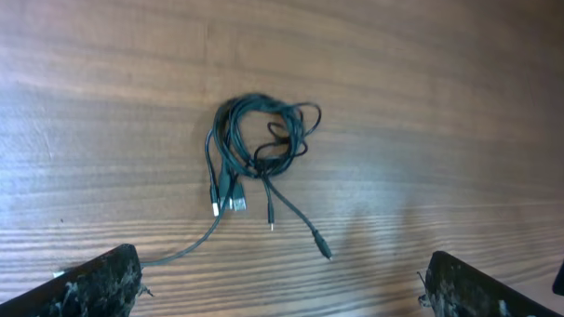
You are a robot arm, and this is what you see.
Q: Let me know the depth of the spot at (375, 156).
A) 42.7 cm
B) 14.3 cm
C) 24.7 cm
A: A) 42.7 cm
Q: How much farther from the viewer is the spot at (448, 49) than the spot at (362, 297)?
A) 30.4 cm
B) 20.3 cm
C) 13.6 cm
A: C) 13.6 cm
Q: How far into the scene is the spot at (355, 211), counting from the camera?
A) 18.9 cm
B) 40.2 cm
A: B) 40.2 cm
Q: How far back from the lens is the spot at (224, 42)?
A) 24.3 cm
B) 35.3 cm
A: B) 35.3 cm
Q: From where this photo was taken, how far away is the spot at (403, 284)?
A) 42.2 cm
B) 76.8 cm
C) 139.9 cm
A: A) 42.2 cm
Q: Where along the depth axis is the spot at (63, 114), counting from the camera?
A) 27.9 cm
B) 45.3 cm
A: A) 27.9 cm
